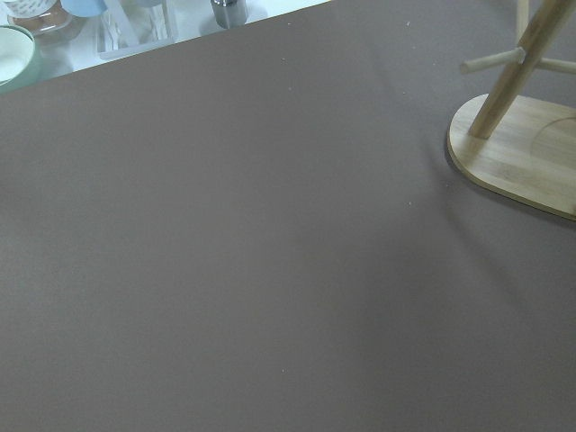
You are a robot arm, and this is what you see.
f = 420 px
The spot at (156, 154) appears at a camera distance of 51 cm.
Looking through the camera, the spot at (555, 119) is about 48 cm away.
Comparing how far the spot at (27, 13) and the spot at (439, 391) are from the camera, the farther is the spot at (27, 13).
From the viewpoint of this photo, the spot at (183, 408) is 40 cm away.
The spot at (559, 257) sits 43 cm from the camera.
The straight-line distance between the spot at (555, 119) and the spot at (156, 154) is 47 cm.
